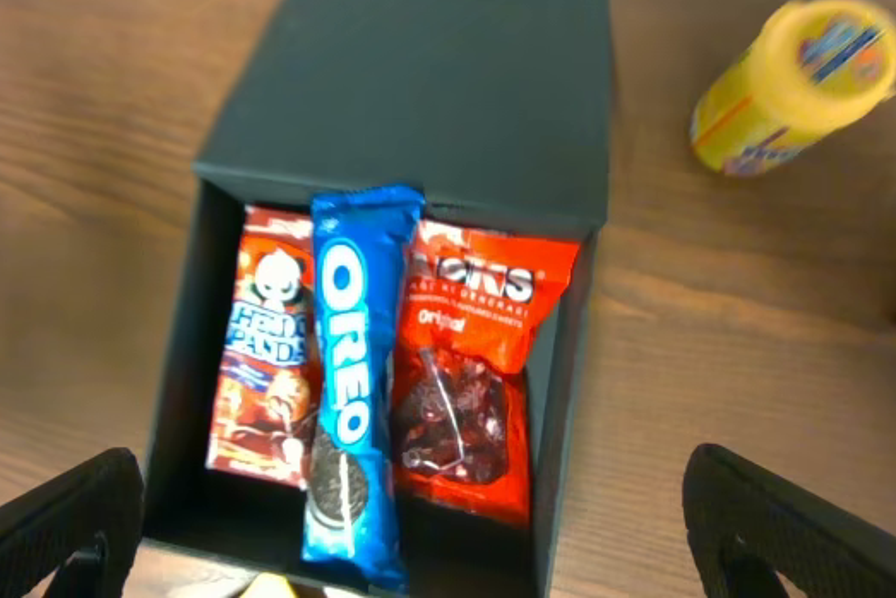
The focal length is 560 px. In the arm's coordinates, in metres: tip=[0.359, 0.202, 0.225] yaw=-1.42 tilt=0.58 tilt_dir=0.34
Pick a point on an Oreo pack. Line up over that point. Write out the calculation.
Oreo pack: pixel (365, 220)
Where the gripper would land: (450, 406)
Error right in the image ≈ -0.036 m
Error up in the image ≈ 0.086 m
Image right, in the arm's axes = (cos(yaw), sin(yaw)) = (cos(-1.42), sin(-1.42)) = (0.150, -0.989)
Image up, in the arm's axes = (-sin(yaw), cos(yaw)) = (0.989, 0.150)
Move = error right * image right + error up * image up = -0.036 * (0.150, -0.989) + 0.086 * (0.989, 0.150) = (0.080, 0.049) m
Goal = tip + move = (0.359, 0.202) + (0.080, 0.049) = (0.439, 0.251) m
Distance to move = sqrt(0.080^2 + 0.049^2) = 0.094 m
Lined up before the move (within 0.02 m)? 0.094 >= 0.02, so no
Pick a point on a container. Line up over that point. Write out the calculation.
Container: pixel (811, 77)
Where the gripper would land: (450, 406)
Error right in the image ≈ 0.156 m
Error up in the image ≈ 0.144 m
Image right, in the arm's axes = (cos(yaw), sin(yaw)) = (cos(-1.42), sin(-1.42)) = (0.150, -0.989)
Image up, in the arm's axes = (-sin(yaw), cos(yaw)) = (0.989, 0.150)
Move = error right * image right + error up * image up = 0.156 * (0.150, -0.989) + 0.144 * (0.989, 0.150) = (0.166, -0.133) m
Goal = tip + move = (0.359, 0.202) + (0.166, -0.133) = (0.525, 0.069) m
Distance to move = sqrt(0.166^2 + (-0.133)^2) = 0.213 m
Lined up before the move (within 0.02 m)? 0.213 >= 0.02, so no
